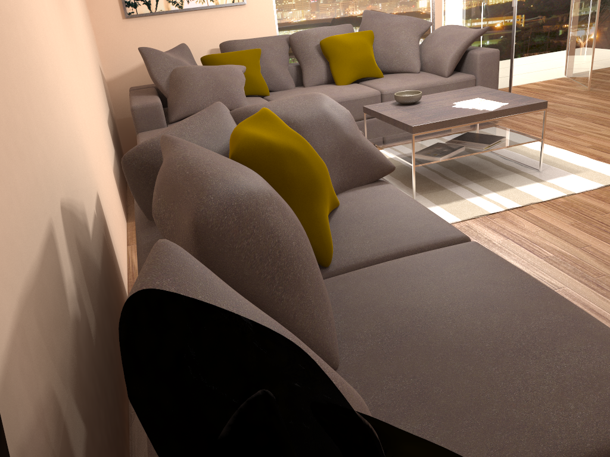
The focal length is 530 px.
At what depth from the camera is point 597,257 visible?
2.88m

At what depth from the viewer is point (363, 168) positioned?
2.67 m

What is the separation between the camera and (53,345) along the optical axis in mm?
1271

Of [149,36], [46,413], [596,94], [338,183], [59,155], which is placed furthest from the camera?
[596,94]

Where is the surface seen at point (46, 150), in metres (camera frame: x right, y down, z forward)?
(-0.83, -0.25, 1.70)

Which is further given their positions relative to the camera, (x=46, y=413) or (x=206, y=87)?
(x=206, y=87)

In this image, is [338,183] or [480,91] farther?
[480,91]

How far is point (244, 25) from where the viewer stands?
576 cm

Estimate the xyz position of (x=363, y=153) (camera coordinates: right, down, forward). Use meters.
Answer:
(0.30, -0.38, 2.69)

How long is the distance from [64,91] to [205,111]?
650 millimetres

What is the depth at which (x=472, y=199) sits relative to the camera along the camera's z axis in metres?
3.77

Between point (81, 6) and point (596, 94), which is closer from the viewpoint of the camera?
point (81, 6)

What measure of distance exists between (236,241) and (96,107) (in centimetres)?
300

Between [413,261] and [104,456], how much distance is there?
1.18m

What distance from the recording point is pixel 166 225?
1362 mm

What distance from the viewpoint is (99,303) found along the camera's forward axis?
6.70 ft

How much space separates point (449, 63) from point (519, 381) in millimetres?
4416

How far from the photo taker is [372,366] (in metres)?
1.42

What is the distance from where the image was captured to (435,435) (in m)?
1.19

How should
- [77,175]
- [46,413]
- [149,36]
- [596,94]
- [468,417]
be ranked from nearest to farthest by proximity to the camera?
[46,413], [468,417], [77,175], [149,36], [596,94]

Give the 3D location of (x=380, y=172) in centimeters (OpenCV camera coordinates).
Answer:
(39, -29, 272)

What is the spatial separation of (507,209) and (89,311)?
2.76 m

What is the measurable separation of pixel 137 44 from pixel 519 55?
313 inches
